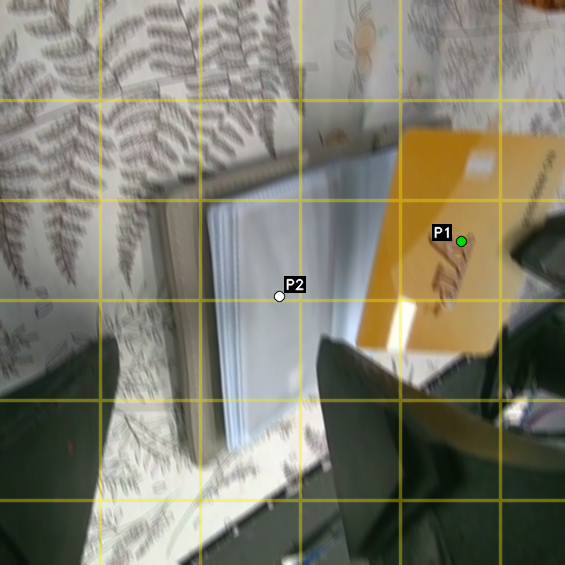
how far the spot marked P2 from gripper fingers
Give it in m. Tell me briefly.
The gap is 0.040 m.

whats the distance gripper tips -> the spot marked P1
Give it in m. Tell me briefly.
Looks like 0.092 m.

